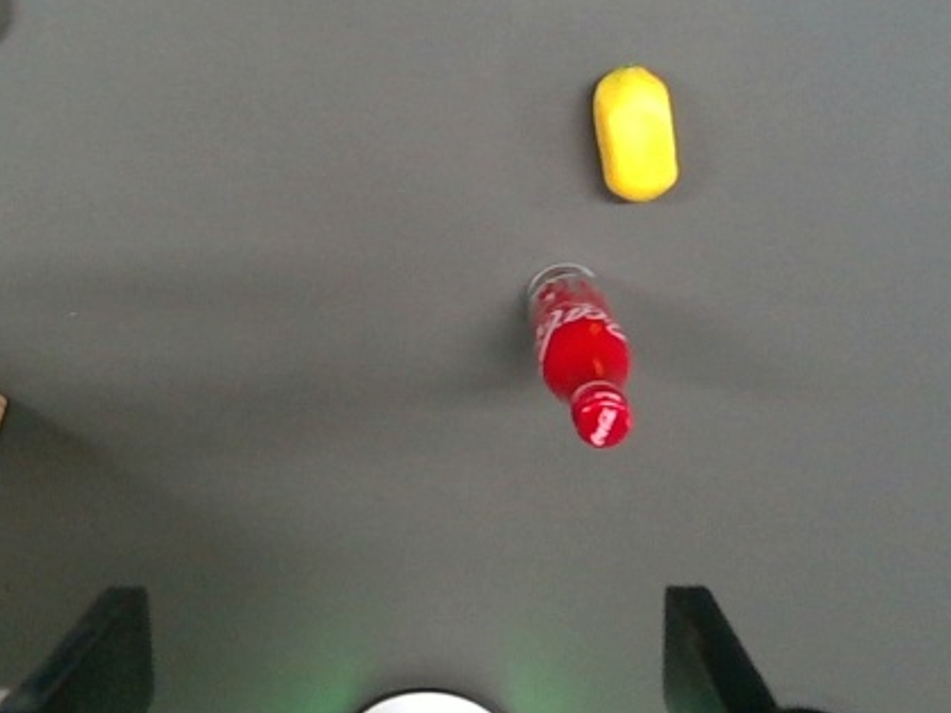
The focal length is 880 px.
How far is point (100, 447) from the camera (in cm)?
63.4
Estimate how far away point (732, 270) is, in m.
0.592
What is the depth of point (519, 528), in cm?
65.7
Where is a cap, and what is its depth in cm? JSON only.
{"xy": [601, 406], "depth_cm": 42.5}
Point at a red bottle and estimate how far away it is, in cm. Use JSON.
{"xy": [580, 338], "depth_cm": 47.7}
